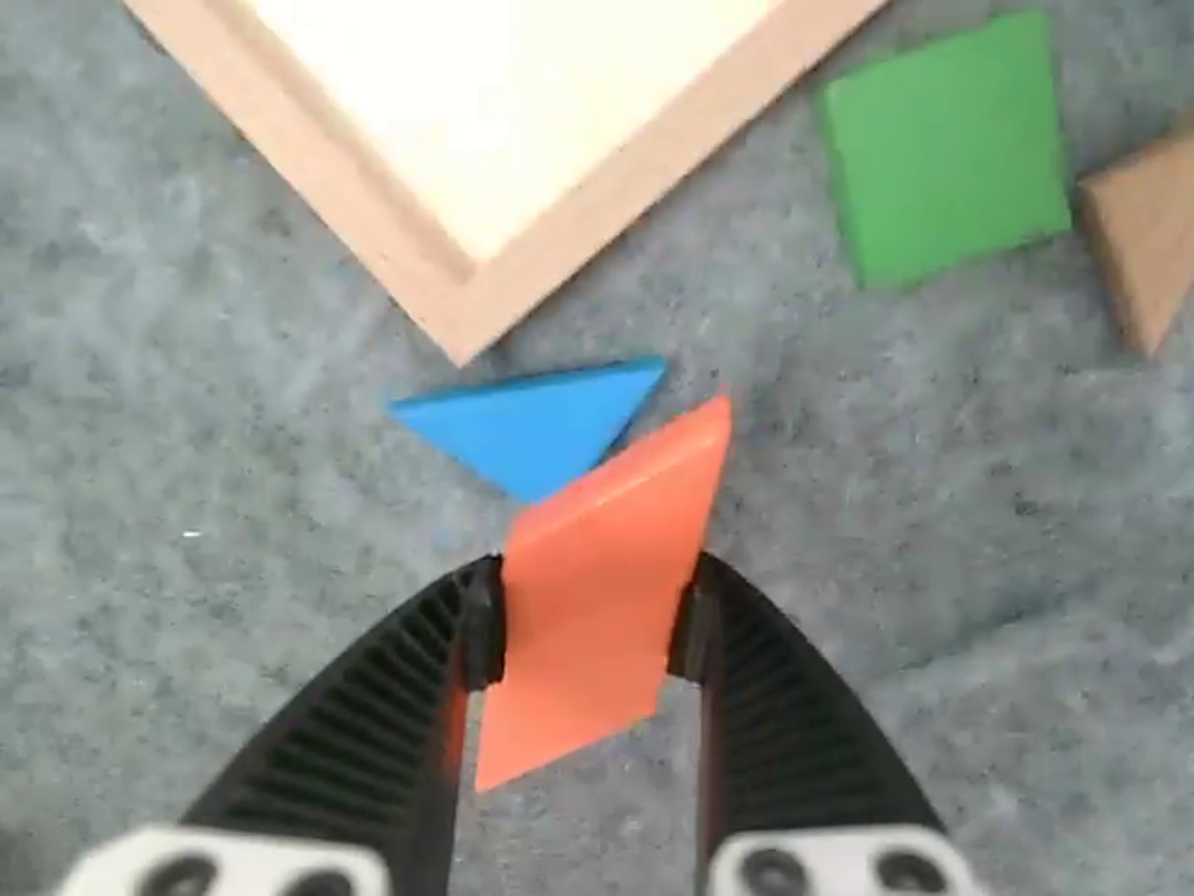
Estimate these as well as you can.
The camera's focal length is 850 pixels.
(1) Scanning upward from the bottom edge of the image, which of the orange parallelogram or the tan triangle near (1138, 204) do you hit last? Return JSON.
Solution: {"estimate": "the tan triangle"}
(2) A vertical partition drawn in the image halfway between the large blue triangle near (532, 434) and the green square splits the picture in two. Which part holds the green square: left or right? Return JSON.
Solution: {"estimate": "right"}
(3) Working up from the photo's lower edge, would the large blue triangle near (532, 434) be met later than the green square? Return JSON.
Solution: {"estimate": "no"}
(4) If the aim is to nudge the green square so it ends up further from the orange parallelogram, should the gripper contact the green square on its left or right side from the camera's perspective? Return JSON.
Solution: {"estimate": "left"}
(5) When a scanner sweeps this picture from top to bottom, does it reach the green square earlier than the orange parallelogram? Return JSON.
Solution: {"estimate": "yes"}
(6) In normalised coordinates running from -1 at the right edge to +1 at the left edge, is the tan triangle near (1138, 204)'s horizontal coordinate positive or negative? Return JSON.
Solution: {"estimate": "negative"}
